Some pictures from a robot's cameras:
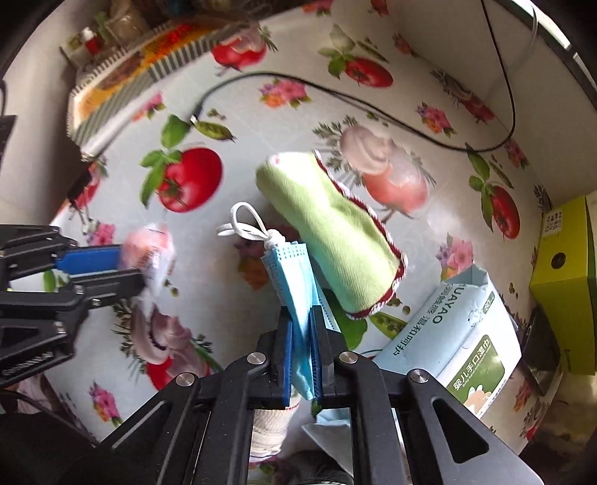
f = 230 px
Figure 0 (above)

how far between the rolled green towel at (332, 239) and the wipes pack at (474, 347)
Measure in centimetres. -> ~11 cm
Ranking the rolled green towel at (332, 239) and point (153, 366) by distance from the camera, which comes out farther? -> point (153, 366)
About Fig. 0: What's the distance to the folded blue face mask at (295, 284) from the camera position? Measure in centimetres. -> ~12 cm
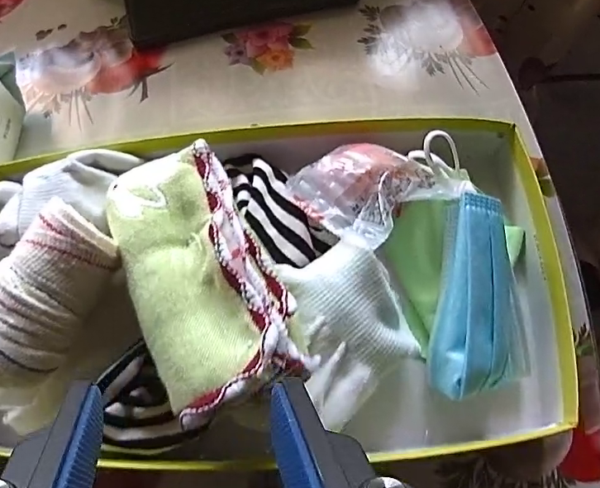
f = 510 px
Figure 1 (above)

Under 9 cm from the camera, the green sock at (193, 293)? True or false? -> false
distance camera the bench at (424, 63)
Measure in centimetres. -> ~31 cm
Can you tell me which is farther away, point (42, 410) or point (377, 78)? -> point (377, 78)
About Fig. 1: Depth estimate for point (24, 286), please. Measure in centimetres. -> ~18 cm
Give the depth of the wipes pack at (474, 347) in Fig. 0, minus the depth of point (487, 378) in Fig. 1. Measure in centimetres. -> -10 cm
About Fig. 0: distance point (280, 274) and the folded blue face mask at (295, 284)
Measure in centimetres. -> ~1 cm
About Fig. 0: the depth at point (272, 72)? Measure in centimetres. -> ~21 cm
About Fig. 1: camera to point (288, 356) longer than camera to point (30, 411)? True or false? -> false
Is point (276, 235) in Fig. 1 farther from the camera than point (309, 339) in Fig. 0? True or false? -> true
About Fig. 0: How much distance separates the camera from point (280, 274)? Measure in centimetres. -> ~12 cm
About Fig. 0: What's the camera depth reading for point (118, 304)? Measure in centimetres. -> ~16 cm
